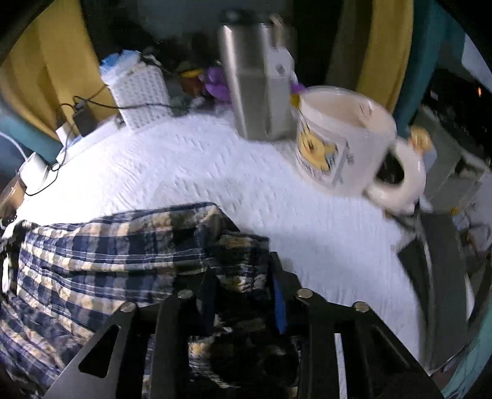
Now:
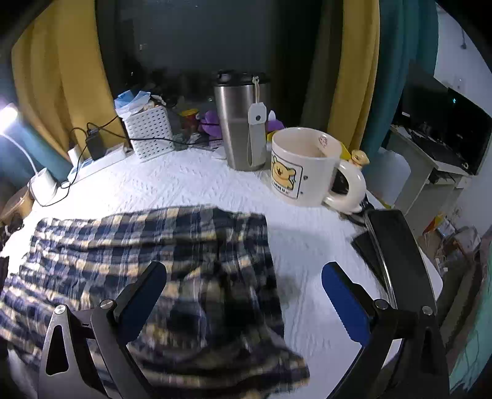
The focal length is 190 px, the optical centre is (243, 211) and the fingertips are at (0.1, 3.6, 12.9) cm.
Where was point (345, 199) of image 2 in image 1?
[399, 192]
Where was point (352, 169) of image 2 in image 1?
[412, 152]
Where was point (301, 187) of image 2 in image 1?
[342, 170]
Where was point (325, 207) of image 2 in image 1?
[365, 200]
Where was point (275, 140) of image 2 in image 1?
[308, 102]
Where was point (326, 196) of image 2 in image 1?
[371, 185]
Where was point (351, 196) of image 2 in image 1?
[408, 189]
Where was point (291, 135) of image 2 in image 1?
[328, 98]
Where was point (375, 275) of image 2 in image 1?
[418, 299]
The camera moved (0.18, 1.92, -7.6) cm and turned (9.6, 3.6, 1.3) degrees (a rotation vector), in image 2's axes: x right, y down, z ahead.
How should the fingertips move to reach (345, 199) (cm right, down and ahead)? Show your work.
Same point in image 1: (399, 192)
Lens distortion: too large to triangulate
Depth ≈ 21.9 cm
Right of the camera ≈ 13.1 cm
Down from the camera ≈ -1.5 cm
Offset = (right, down, depth) - fingertips = (13.1, -1.5, 21.9) - (0.1, 3.6, 12.9) = (13.0, -5.1, 9.0) cm
Between the fingers? no
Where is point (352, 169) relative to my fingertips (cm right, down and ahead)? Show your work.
Same point in image 1: (412, 152)
Lens distortion: too large to triangulate
Depth ≈ 19.4 cm
Right of the camera ≈ 12.9 cm
Down from the camera ≈ -5.0 cm
Offset = (right, down, depth) - fingertips = (12.9, -5.0, 19.4) - (0.1, 3.6, 12.9) = (12.8, -8.6, 6.5) cm
Between the fingers? no
